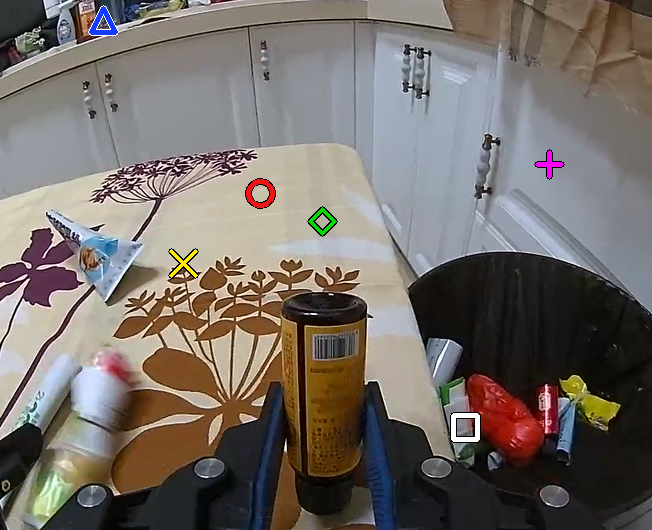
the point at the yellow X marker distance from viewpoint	23.9 cm
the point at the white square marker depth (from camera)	30.1 cm
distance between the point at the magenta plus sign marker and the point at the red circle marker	41.2 cm
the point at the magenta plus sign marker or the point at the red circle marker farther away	the point at the magenta plus sign marker
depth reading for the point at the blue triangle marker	114.6 cm
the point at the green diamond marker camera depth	26.6 cm
